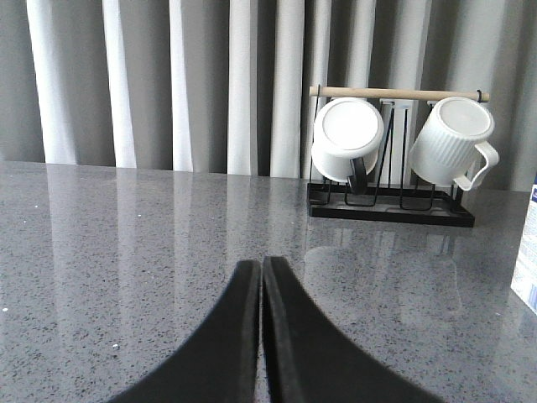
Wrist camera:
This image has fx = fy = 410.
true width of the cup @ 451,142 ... 9.6 cm
